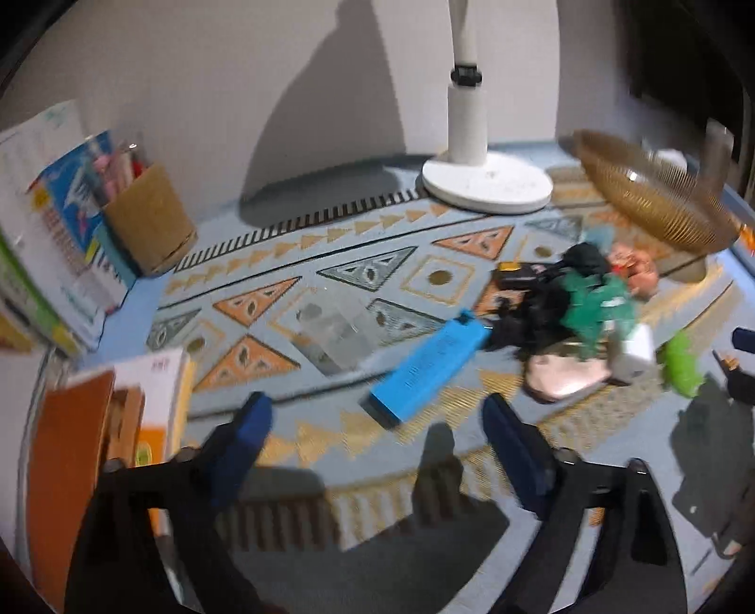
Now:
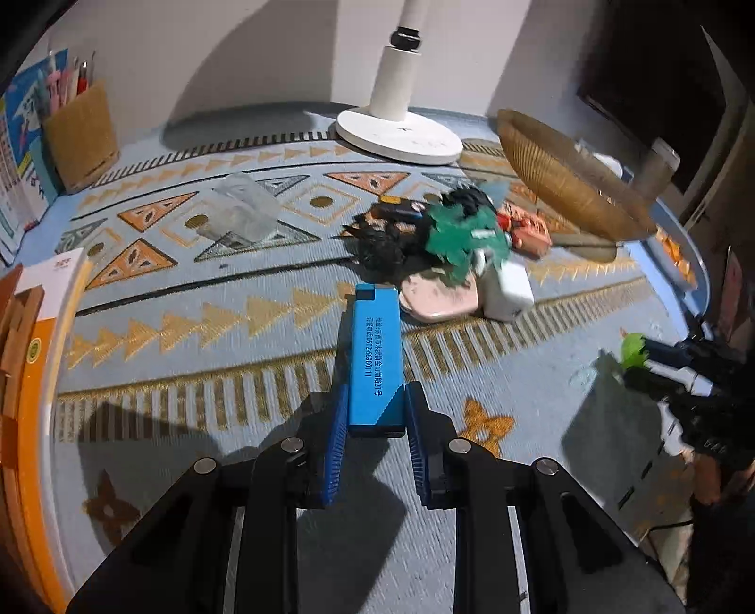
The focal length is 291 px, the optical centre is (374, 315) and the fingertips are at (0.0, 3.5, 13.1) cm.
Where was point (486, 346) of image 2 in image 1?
[619, 413]
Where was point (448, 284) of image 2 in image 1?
[580, 358]
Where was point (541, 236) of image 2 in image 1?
[650, 275]
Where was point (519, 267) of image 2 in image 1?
[641, 324]
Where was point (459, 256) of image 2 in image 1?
[592, 329]
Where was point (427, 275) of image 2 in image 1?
[558, 350]
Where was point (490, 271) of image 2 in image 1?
[616, 334]
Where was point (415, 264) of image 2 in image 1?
[543, 339]
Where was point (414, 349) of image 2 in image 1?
[559, 433]
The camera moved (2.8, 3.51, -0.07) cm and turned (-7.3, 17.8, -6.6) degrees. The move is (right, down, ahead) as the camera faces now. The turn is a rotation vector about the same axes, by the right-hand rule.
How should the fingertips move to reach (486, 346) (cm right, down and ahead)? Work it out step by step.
Match in image 1: (619, 413)
Lens distortion: too large to triangulate
Depth by eye ≈ 16.4 cm
Right of the camera ≈ 6.7 cm
Down from the camera ≈ 1.8 cm
Offset = (right, down, depth) - fingertips = (6.7, 1.8, 16.4) - (0.0, 3.5, 13.1) = (6.7, -1.7, 3.3) cm
If I closed now, would that point be between the fingertips? no
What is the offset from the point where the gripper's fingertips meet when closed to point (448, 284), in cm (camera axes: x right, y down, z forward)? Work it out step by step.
Match in image 1: (580, 358)
Lens distortion: too large to triangulate
Depth by eye ≈ 16.8 cm
Right of the camera = (x - centre x) · depth / focal length = (448 - 374) · 16.8 / 291 = 4.3 cm
Down from the camera = (y - centre y) · depth / focal length = (284 - 315) · 16.8 / 291 = -1.8 cm
Offset = (right, down, depth) - fingertips = (4.3, -1.8, 16.8) - (0.0, 3.5, 13.1) = (4.3, -5.3, 3.7) cm
If I closed now, would that point be between the fingertips? no
